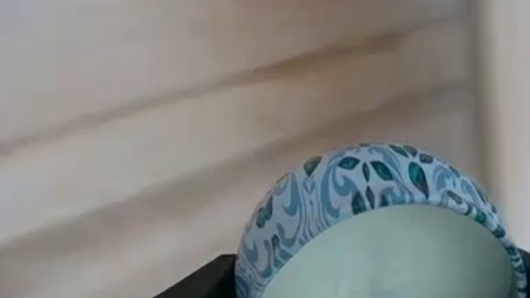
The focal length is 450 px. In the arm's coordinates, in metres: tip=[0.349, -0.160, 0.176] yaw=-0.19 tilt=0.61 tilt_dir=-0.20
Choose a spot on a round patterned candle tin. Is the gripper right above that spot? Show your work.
Round patterned candle tin: pixel (377, 280)
Going straight down, the gripper lands at: (364, 267)
Gap right in the image ≈ -0.008 m (as if seen from straight overhead; perspective puts the point's pixel right of the landing spot)
Gap up in the image ≈ 0.007 m (as if seen from straight overhead; perspective puts the point's pixel below the landing spot)
Image right, in the arm's axes = (cos(yaw), sin(yaw)) = (cos(-0.19), sin(-0.19)) = (0.982, -0.189)
Image up, in the arm's axes = (-sin(yaw), cos(yaw)) = (0.189, 0.982)
Move = gap right × image right + gap up × image up = -0.008 × (0.982, -0.189) + 0.007 × (0.189, 0.982) = (-0.007, 0.008) m
New position = tip + move = (0.349, -0.160) + (-0.007, 0.008) = (0.342, -0.152) m
Distance to move = √((-0.007)² + 0.008²) = 0.011 m
Lined up (within 0.02 m)? 0.011 < 0.02, so yes
